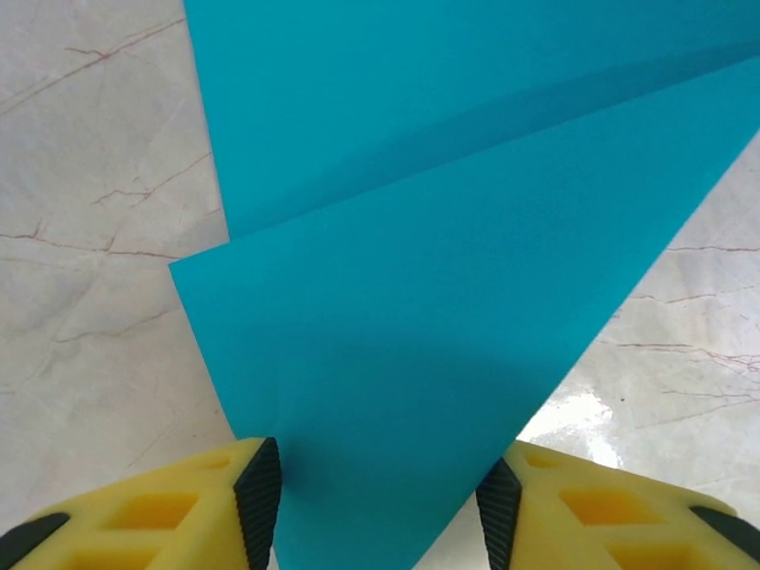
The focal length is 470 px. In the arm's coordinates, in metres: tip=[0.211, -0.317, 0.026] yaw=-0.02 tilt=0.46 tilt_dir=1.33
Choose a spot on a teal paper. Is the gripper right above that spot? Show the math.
Teal paper: at (388, 331)
Going straight down, the gripper lands at: (377, 462)
Gap right in the image ≈ 0.001 m
Gap up in the image ≈ 0.026 m
Image right, in the arm's axes = (cos(yaw), sin(yaw)) = (cos(-0.02), sin(-0.02)) = (1.000, -0.020)
Image up, in the arm's axes = (-sin(yaw), cos(yaw)) = (0.020, 1.000)
Move = gap right × image right + gap up × image up = 0.001 × (1.000, -0.020) + 0.026 × (0.020, 1.000) = (0.002, 0.026) m
Goal = tip + move = (0.211, -0.317) + (0.002, 0.026) = (0.213, -0.291) m
Distance to move = √(0.002² + 0.026²) = 0.026 m
Lined up (within 0.02 m)? 0.026 ≥ 0.02, so no
